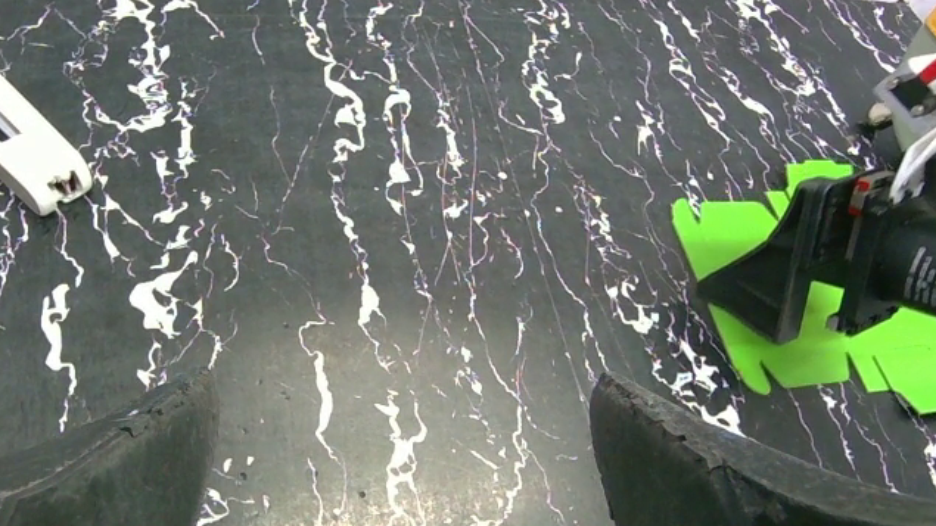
Question: Which answer, left or right, is the true side of the gripper where the white stapler seen at (x=12, y=137) sits in the camera view?
(a) left
(b) right
Answer: a

Question: With 12 o'clock as straight ahead, which is closer to the direction of the white stapler seen at (x=12, y=137) for a viewer in front of the camera looking back at it: 9 o'clock or 3 o'clock?
(a) 9 o'clock
(b) 3 o'clock
Answer: b

